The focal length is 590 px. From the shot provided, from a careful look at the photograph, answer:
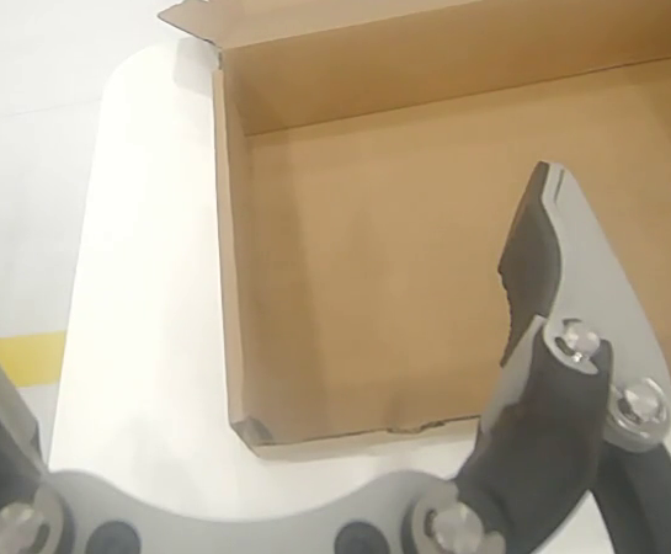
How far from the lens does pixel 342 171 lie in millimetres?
386

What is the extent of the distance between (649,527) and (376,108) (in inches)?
13.73

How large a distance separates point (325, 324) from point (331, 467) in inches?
2.81

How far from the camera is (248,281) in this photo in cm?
31.2

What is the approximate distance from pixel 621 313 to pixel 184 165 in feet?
1.15

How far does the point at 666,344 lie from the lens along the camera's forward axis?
0.32 metres

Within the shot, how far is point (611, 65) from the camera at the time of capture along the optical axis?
1.318ft

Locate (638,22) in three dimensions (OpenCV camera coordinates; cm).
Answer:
(19.7, -16.2, 38.0)

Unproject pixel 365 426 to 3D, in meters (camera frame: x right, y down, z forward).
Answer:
(0.013, 0.072, 0.318)

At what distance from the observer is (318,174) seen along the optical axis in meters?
0.39

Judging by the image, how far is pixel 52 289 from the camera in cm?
122.5

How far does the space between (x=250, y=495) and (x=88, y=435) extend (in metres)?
0.09

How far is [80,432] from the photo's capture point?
0.32m

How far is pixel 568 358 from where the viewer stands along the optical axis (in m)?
0.09

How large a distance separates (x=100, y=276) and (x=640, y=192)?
0.33 meters

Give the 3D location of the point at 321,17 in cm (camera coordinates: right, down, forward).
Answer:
(-0.7, -17.5, 38.2)

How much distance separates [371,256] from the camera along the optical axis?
0.36 meters

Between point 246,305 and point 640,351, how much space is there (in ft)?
0.73
